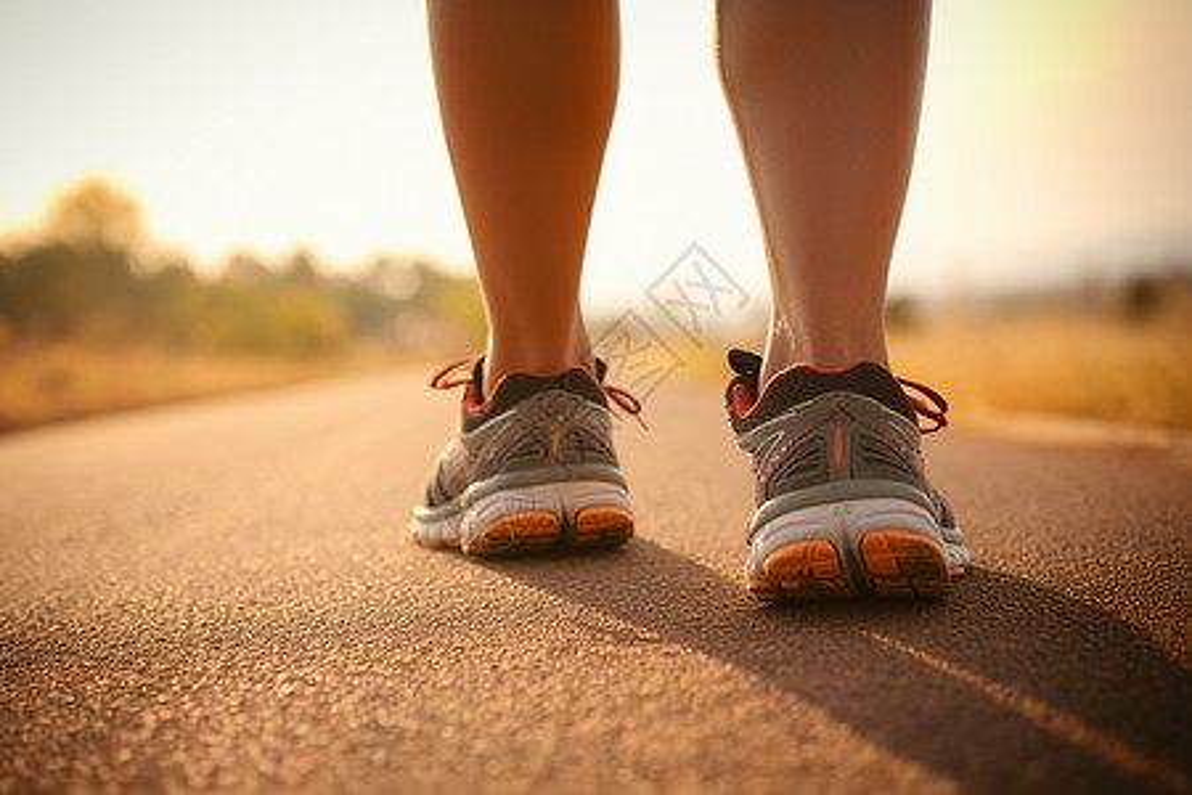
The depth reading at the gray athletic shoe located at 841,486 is 37.8 centimeters.
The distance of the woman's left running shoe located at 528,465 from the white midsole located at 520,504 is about 2.3 centimeters.
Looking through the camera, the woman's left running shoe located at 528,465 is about 49.4 centimeters away.
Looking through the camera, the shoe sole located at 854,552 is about 36.3 centimeters away.
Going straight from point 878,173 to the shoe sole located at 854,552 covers 16.3 centimeters.
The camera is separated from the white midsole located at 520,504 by 48.3 centimeters.
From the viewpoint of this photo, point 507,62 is 50.6 centimeters away.
